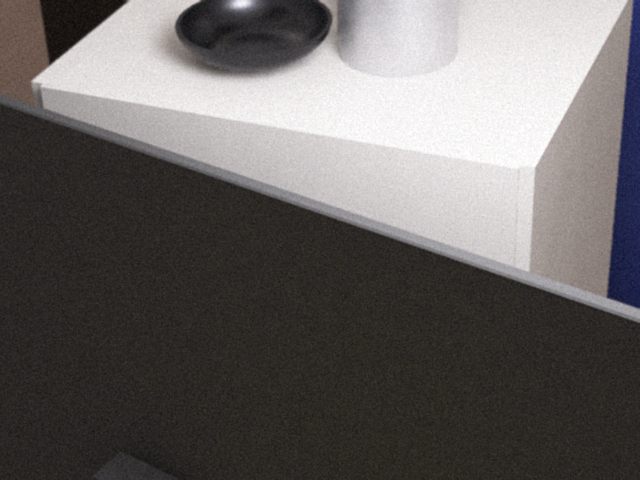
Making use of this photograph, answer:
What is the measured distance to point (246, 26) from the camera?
0.975 m

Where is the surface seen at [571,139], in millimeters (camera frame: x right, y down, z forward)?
(157, -63, 905)

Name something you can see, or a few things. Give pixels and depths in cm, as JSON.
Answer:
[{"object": "bowl", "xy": [253, 32], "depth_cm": 97.1}]

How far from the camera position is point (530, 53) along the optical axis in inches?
36.96

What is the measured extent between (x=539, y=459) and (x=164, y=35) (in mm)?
457

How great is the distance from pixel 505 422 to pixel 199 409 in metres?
0.198

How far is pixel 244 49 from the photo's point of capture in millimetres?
950

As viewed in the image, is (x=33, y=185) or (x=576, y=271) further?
(x=576, y=271)

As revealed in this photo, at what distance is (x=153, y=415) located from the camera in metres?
0.809

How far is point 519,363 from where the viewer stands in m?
0.627

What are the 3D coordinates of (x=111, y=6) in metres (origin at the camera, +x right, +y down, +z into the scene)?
(-0.416, -0.466, 2.899)

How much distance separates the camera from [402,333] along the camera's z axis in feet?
2.166

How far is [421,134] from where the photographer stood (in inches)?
33.68

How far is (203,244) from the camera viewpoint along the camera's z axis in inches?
28.04

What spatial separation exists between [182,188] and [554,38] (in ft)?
1.161

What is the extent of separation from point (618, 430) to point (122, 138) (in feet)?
0.915

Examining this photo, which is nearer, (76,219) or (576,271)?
(76,219)
